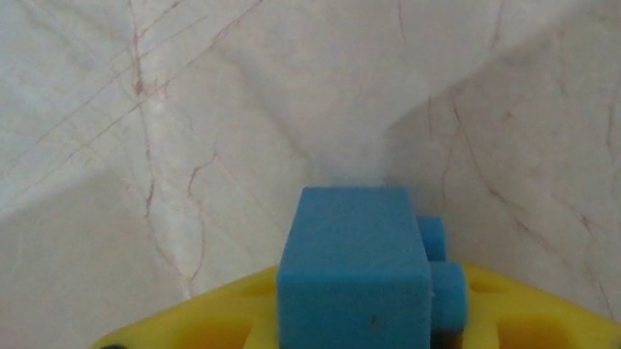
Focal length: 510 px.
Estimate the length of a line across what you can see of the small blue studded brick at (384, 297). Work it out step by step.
Actual size ≈ 2.6 cm
Edges: (277, 297), (465, 297)
Apparent size = 465 − 277 = 188 px
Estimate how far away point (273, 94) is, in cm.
9.6
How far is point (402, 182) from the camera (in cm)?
9.7
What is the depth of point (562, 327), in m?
0.069
